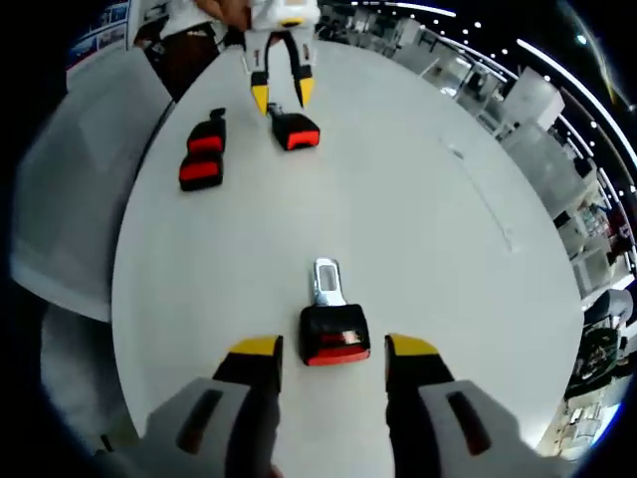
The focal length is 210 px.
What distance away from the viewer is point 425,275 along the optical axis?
0.22m

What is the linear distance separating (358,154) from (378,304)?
0.22 m

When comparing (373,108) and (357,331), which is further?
(373,108)

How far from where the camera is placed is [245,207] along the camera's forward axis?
8.51 inches

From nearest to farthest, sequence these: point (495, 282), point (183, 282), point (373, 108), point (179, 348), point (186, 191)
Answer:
point (179, 348) < point (183, 282) < point (186, 191) < point (495, 282) < point (373, 108)

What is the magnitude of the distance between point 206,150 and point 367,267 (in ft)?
0.73

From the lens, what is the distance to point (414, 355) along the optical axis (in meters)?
0.08

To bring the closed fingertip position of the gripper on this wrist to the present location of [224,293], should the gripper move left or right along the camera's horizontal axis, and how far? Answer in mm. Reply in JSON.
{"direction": "left", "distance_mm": 95}

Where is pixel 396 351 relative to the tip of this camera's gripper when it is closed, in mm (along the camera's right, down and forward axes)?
(28, -13, -43)

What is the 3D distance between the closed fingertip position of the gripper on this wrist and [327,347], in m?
0.02

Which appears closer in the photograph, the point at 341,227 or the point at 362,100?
the point at 341,227

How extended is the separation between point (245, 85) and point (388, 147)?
0.39 metres

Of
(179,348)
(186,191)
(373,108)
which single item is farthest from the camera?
(373,108)

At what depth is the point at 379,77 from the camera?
0.64m

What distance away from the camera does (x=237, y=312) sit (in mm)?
165

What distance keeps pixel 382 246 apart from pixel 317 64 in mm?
768

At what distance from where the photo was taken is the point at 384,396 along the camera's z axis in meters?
0.15

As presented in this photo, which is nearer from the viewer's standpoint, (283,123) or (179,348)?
(179,348)

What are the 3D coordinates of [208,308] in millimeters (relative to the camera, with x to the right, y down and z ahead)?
(-104, 57, 160)

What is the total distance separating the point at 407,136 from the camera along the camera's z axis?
14.86 inches

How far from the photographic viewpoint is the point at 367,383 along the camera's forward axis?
0.511 ft

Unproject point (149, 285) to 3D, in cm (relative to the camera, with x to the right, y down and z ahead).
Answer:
(-17.5, 4.1, 15.2)

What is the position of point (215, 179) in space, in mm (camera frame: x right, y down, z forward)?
(-123, -71, 205)

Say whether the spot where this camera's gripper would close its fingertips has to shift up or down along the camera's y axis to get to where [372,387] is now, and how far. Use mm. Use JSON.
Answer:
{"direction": "down", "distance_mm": 68}

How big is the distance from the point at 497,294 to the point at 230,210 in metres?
0.38

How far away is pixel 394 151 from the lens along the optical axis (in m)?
0.33

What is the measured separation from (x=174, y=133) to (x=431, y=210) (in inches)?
17.36
